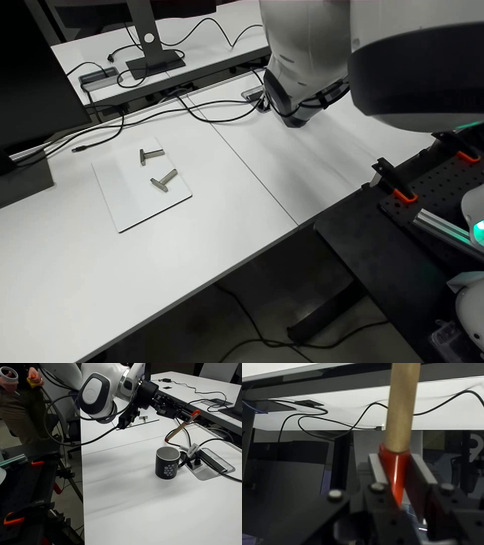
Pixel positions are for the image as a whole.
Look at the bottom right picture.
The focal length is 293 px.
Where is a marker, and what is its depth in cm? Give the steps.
Pixel: (406, 376)
Endpoints: (389, 398), (415, 401)
Apparent span = √((415 - 389)² + (401 - 398)²) = 26 px
Actual span ≈ 1.4 cm
Distance = focal length · actual span / apparent span = 293 · 1.4 / 26 = 15.8 cm
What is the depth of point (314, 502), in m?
0.12
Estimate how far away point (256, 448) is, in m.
1.15
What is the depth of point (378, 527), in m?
0.10
